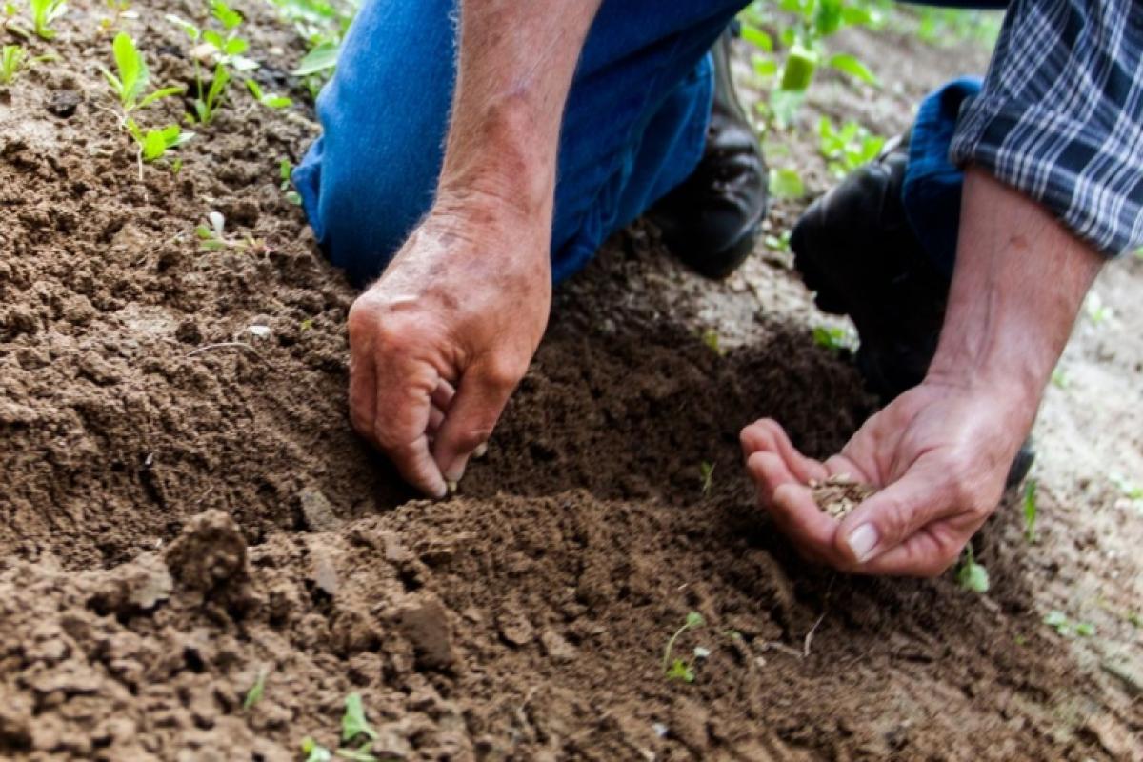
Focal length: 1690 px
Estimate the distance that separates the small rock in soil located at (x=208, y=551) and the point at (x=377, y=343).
Approximately 0.162 m.
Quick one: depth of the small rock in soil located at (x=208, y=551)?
Approximately 0.842 m.
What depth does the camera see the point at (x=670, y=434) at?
Approximately 1.170 m.
